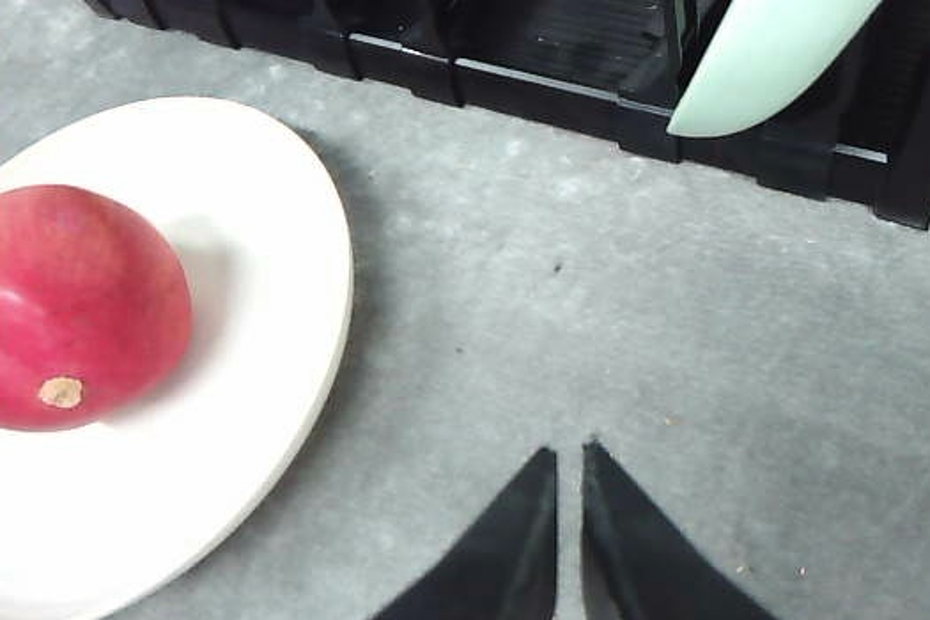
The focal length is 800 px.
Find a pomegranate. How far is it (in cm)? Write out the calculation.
Position in the image: (73, 310)
Endpoints: (90, 192), (90, 422)
Size in pixels = 422 − 192 = 230 px
Physical size ≈ 7.3 cm
Distance from the camera = focal length × physical size / size in pixels = 800 × 7.3 / 230 = 25.4 cm
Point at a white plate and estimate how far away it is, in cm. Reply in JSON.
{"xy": [250, 390], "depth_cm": 27.8}
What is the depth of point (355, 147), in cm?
31.8
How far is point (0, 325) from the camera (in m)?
0.23
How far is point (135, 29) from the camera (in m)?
0.39
